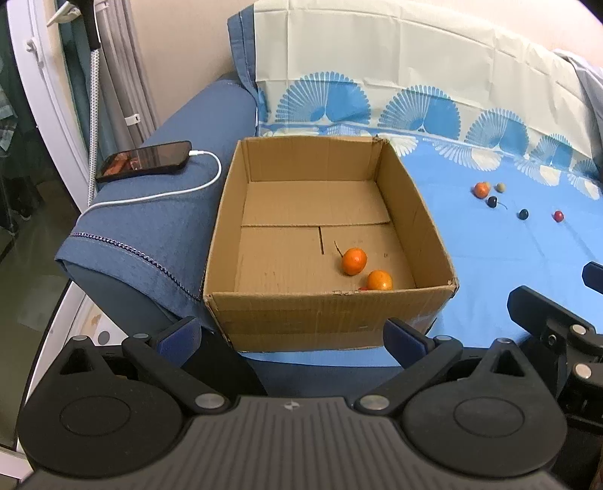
The camera is separated from the phone near (145, 160) by 380 mm.
Of the surface at (118, 262) and the surface at (116, 309), the more distant from the viewpoint is the surface at (116, 309).
When the open cardboard box near (328, 313) and the surface at (300, 248) are compared by distance to the camera, the closer is the open cardboard box near (328, 313).
From the viewpoint of this photo, the surface at (128, 255) is 285 mm away.
From where the picture was taken, the surface at (416, 242) is about 390 mm away.
The surface at (304, 309) sits 290 mm from the camera.
